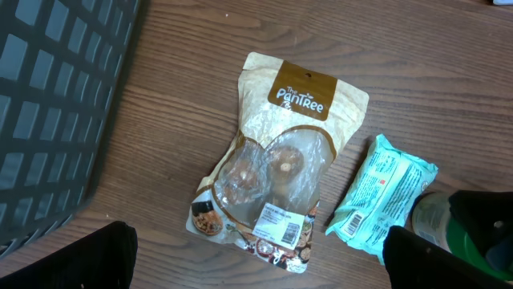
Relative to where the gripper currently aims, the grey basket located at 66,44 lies 0.142 meters to the left and 0.055 meters up.
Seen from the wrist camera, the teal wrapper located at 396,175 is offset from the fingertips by 0.152 meters to the right.
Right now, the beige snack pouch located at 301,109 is 0.208 meters from the gripper tips.
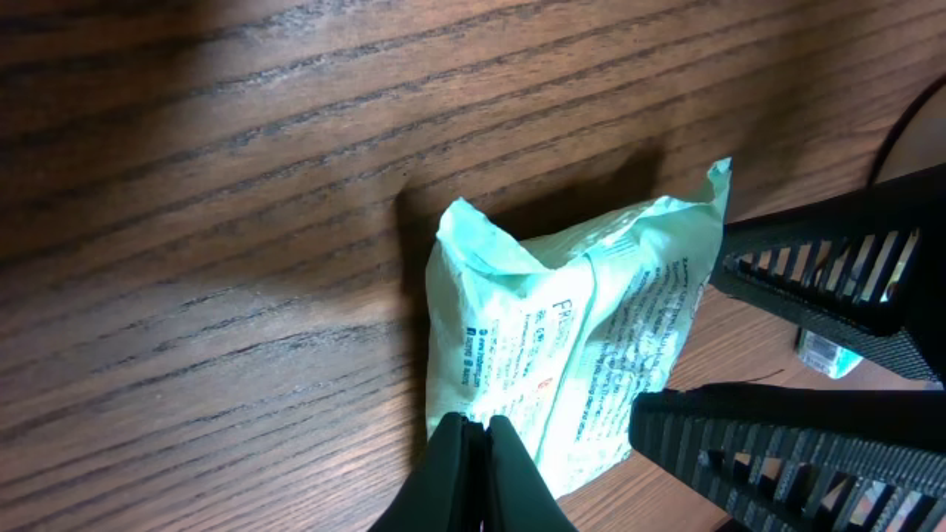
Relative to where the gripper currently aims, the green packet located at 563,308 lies 0.018 meters to the right and 0.023 meters up.
